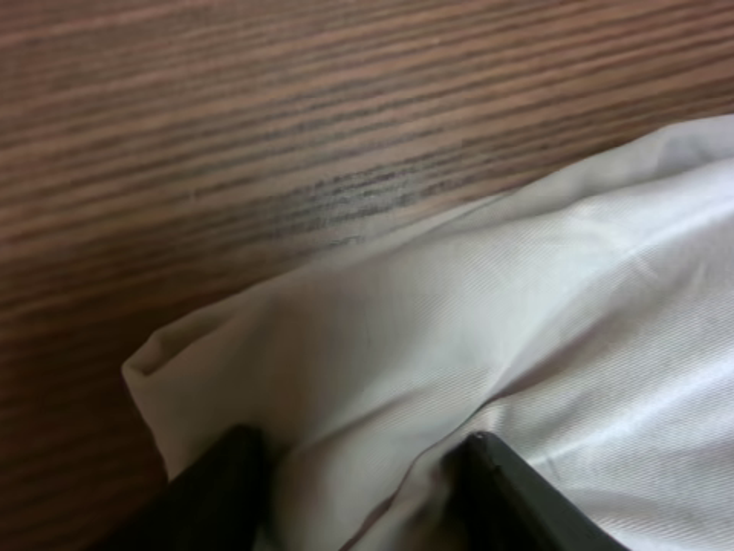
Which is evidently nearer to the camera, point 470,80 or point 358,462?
point 358,462

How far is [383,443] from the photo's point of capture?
9.4 centimetres

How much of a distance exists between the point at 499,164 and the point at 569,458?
68 millimetres

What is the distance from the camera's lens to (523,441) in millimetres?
100

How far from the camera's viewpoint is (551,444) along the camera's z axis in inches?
3.98

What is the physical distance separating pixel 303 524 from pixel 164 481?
0.033 m

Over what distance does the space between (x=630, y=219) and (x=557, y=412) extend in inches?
1.85

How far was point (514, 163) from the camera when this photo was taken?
12.2 cm

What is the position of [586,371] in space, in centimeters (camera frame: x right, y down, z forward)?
(4.6, 2.0, 10.4)

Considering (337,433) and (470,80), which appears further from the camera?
(470,80)

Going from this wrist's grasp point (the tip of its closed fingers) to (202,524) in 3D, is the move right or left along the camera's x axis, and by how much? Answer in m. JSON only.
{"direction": "left", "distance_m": 0.021}

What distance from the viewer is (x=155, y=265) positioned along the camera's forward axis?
10.6 cm

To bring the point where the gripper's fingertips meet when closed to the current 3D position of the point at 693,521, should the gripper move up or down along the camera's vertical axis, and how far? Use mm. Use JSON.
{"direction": "down", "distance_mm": 19}

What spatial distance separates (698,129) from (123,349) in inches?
5.91

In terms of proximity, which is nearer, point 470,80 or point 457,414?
point 457,414

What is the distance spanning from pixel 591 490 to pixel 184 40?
13.1 cm

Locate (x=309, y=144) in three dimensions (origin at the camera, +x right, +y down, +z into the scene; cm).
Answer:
(-1.3, -3.0, 11.3)

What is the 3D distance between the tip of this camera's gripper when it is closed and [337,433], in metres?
0.006

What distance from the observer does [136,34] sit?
0.108 m

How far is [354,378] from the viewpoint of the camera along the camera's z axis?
0.314 feet

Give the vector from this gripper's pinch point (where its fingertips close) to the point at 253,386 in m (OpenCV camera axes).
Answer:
(-0.021, -0.012, 0.002)

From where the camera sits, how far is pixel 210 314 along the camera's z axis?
0.348 ft

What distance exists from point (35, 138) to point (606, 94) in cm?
13.4

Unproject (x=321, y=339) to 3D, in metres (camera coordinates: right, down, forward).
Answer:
(-0.009, 0.013, 0.099)

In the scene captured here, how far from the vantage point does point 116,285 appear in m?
0.104
